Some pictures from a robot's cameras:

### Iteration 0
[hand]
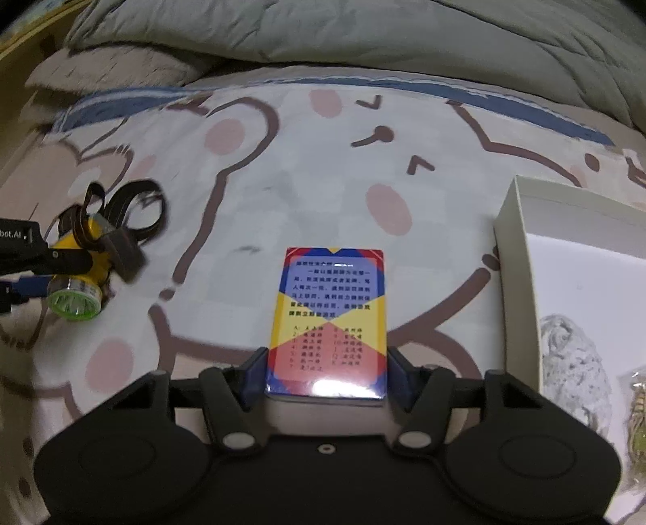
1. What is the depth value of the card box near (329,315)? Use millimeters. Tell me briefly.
Around 136 mm.
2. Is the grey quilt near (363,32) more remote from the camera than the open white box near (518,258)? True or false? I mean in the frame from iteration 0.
true
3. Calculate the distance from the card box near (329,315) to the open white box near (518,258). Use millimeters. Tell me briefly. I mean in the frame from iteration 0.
Straight line: 110 mm.

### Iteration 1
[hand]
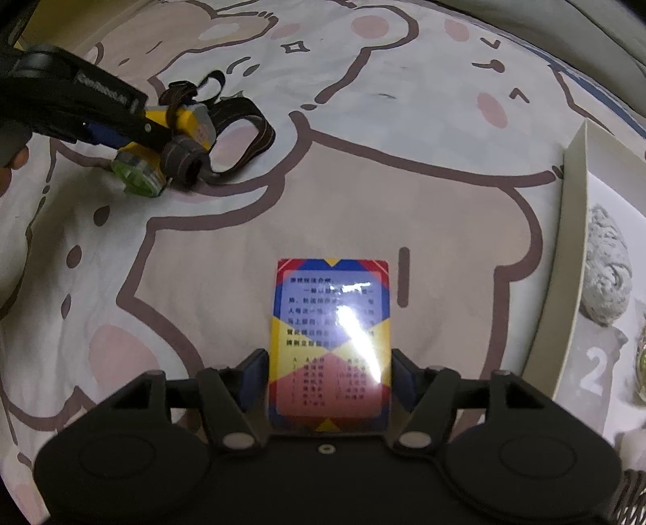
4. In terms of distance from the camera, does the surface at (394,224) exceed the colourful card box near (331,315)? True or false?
true
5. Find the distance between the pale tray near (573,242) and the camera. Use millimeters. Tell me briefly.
Estimated at 142 mm.
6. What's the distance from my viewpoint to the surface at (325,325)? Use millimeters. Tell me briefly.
Around 127 mm.
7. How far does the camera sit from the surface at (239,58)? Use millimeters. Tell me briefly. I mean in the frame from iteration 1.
Roughly 262 mm.
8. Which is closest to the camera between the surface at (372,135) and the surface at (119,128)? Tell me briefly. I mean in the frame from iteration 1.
The surface at (119,128) sits closer.
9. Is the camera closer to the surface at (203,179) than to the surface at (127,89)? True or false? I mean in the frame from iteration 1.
false
